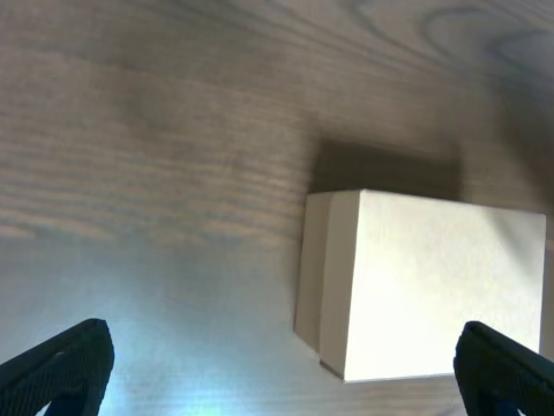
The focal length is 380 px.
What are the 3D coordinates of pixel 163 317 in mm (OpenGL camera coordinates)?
(-97, -93, -321)

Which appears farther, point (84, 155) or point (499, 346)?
point (84, 155)

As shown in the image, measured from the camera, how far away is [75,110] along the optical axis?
11.81 inches

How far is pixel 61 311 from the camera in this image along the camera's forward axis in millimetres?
296

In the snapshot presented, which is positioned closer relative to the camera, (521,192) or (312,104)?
(312,104)

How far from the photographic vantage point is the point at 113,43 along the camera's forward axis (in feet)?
1.015

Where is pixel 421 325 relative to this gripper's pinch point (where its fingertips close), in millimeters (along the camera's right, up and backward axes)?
(110, -55, -188)

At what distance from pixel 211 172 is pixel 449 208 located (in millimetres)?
201

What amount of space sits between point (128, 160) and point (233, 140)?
3.60 inches

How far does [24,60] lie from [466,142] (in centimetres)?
44.1

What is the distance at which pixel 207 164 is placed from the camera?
0.334 metres

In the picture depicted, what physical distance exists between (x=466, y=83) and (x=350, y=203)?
0.267m

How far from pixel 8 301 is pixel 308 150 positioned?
0.279m

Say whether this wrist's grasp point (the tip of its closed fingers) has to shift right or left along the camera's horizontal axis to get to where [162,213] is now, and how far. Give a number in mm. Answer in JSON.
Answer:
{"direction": "left", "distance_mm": 98}

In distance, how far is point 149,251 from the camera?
1.042ft

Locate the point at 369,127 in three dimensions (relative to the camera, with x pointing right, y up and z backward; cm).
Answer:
(9.7, 8.3, -38.9)

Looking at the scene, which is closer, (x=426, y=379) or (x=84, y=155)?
(x=84, y=155)

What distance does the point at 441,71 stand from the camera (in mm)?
420

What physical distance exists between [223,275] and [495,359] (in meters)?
0.278

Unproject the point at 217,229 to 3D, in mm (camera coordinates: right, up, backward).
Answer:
(-53, -19, -336)

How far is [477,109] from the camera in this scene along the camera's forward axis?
0.437 m

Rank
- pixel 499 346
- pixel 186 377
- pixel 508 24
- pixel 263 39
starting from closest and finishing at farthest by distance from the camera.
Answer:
1. pixel 499 346
2. pixel 186 377
3. pixel 263 39
4. pixel 508 24

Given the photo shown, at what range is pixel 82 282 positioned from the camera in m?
0.301

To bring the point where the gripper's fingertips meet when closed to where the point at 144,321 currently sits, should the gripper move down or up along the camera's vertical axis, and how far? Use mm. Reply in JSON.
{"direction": "down", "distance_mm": 62}

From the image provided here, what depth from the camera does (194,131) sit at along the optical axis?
33.1 centimetres

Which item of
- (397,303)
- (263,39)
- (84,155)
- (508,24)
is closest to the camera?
(397,303)

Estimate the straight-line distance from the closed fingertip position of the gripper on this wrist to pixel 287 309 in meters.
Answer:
0.271
